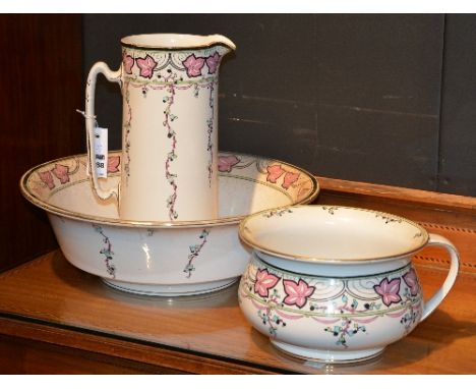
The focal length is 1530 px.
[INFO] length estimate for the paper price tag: 0.06 metres
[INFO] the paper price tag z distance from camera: 1.93 metres
